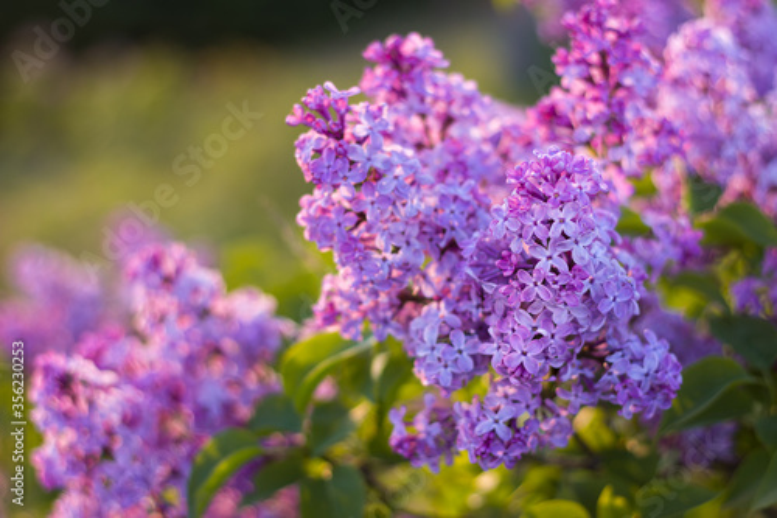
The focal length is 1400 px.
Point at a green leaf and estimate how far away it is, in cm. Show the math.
Pixel: (703, 389)
Edge pixels: (661, 428), (734, 361)
Size in the image = sqrt((734 - 661)^2 + (428 - 361)^2) = 99 px
True size ≈ 3.9 cm
Depth = focal length * true size / size in the image = 1400 * 3.9 / 99 = 55.2 cm
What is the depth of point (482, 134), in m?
0.608
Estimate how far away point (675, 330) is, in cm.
61.7
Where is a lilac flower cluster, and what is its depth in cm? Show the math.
Pixel: (473, 262)
Edge pixels: (333, 87), (625, 414)
Size in the image = sqrt((625 - 333)^2 + (414 - 87)^2) = 438 px
True size ≈ 16.5 cm
Depth = focal length * true size / size in the image = 1400 * 16.5 / 438 = 52.7 cm
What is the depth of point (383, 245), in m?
0.529
